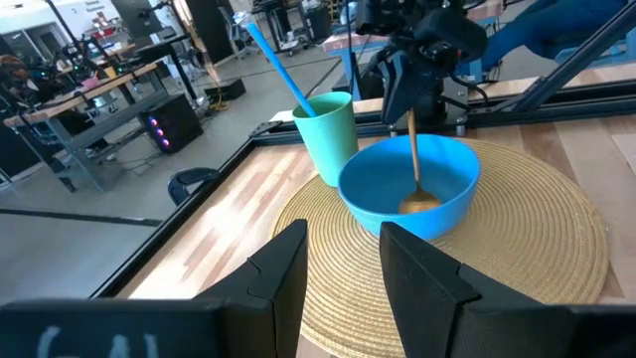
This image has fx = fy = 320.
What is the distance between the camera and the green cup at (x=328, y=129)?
Around 16.6 inches.
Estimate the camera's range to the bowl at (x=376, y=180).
Around 16.1 inches.
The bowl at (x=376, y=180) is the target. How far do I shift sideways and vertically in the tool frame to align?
Right 2.3 inches, down 3.2 inches.
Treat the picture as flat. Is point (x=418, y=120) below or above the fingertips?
Above.
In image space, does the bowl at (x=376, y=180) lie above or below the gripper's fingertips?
Above.
